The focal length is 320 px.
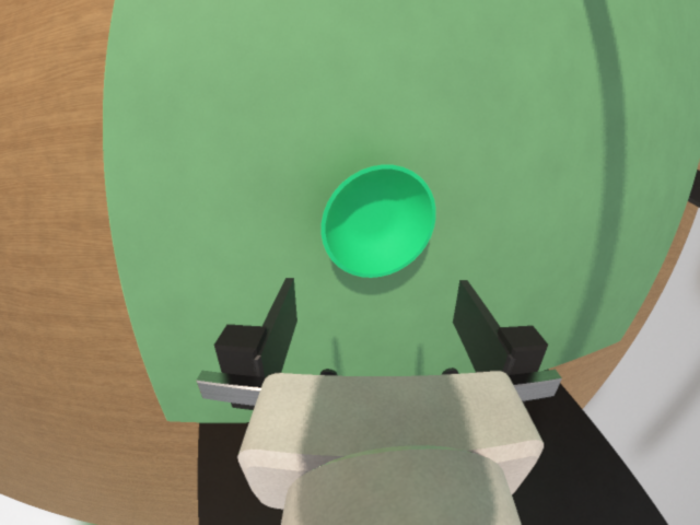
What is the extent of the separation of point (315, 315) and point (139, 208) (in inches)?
6.75

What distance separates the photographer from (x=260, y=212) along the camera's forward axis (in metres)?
0.22

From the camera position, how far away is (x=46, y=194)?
2.322 ft

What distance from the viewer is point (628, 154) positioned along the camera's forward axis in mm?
290

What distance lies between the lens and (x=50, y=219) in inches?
29.56

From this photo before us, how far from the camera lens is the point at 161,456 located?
1521mm

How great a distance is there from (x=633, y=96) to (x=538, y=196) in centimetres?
22.5

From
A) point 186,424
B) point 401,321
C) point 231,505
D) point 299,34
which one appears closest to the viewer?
point 299,34

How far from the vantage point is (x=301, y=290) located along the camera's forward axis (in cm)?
26.0

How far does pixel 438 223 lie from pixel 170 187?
21.3 centimetres

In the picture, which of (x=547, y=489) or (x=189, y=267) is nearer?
(x=189, y=267)

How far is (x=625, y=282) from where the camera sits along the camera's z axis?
0.44 metres

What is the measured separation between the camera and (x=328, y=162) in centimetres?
21.3

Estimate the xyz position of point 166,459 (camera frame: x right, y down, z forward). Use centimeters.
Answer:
(-120.2, 129.5, 155.0)

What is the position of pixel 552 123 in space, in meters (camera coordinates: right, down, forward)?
(0.195, -0.134, 0.241)

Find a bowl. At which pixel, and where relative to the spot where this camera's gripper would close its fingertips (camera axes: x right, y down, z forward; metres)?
(378, 221), offset (0.010, -0.049, 0.097)

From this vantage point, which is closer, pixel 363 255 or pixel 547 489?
pixel 363 255

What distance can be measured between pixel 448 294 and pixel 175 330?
26.4cm
